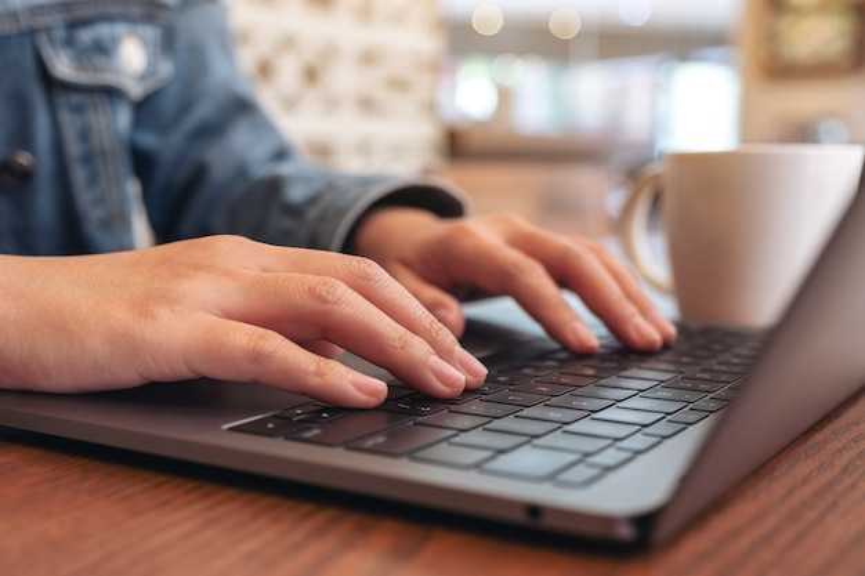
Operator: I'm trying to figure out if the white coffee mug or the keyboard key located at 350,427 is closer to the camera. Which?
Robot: The keyboard key.
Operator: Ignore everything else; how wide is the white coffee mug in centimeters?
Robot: About 11.6 centimeters.
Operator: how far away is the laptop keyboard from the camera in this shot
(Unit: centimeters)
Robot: About 44.1 centimeters.
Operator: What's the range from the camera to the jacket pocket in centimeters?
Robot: About 82.5 centimeters.
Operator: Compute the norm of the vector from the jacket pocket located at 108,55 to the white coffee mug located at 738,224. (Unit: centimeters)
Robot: About 38.6 centimeters.
